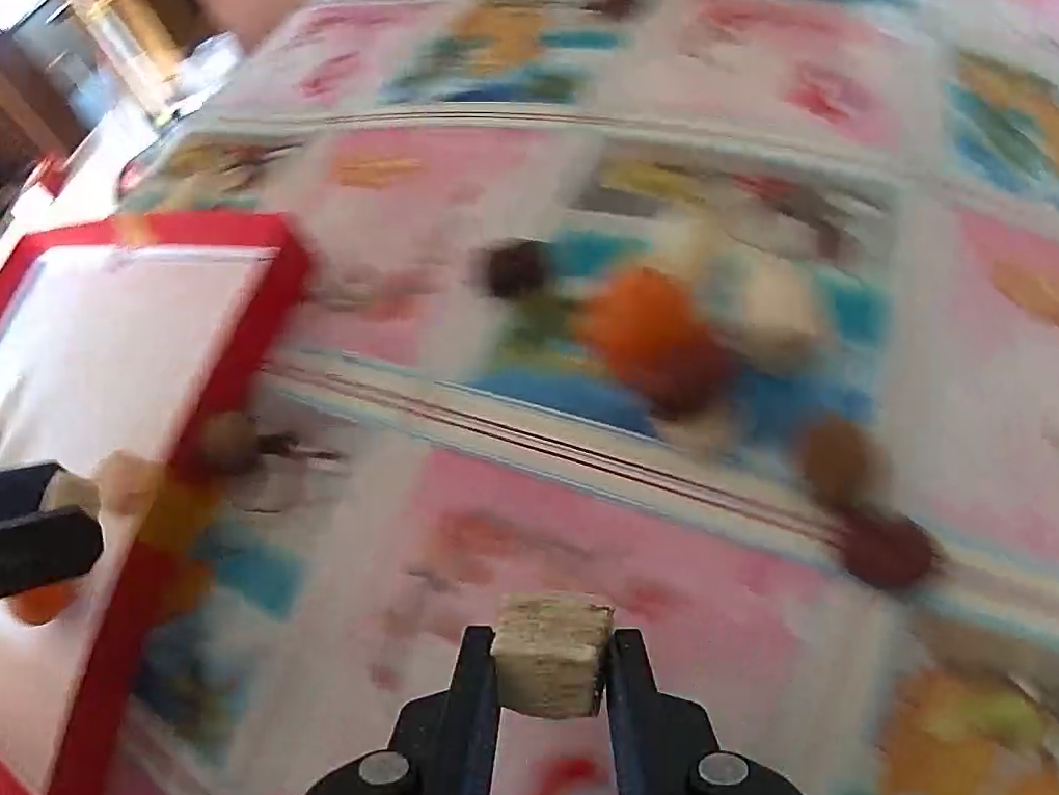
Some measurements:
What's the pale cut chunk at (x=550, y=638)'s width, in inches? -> 0.8 in
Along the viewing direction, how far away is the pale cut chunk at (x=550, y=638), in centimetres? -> 11.5 cm
